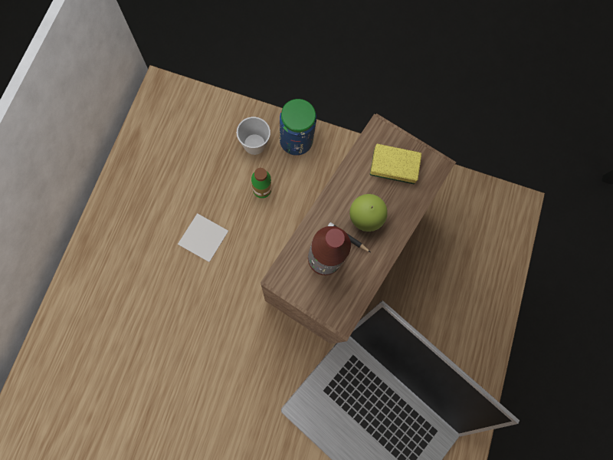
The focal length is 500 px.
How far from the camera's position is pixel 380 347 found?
45.58 inches

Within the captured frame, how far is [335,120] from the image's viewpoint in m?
2.236

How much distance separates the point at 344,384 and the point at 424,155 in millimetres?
566

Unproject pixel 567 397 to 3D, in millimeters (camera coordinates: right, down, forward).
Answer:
(1041, 668, 2008)

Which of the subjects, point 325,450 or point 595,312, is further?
point 595,312

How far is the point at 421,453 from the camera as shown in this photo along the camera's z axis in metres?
1.171

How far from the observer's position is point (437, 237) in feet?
4.294

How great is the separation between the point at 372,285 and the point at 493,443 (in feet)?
4.473

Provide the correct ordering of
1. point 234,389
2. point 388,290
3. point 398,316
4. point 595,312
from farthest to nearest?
point 595,312 → point 388,290 → point 234,389 → point 398,316

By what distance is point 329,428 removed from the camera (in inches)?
46.14

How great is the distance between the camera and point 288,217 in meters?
1.299

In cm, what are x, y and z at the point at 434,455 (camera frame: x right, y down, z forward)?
(29.9, 52.3, 117.1)

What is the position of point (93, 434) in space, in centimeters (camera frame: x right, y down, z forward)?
(-48.9, 46.7, 115.2)

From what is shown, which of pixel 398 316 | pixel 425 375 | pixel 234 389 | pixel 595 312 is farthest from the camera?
pixel 595 312

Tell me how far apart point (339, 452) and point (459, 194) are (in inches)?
28.18

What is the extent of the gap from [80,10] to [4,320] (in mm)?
690

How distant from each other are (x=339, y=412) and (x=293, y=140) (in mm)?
660

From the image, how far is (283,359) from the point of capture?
1.215 metres

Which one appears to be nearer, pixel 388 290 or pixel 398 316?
pixel 398 316

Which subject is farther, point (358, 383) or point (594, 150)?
point (594, 150)

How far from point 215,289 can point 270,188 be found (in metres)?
0.289

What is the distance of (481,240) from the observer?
131.4 centimetres

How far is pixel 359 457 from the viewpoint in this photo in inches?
45.71
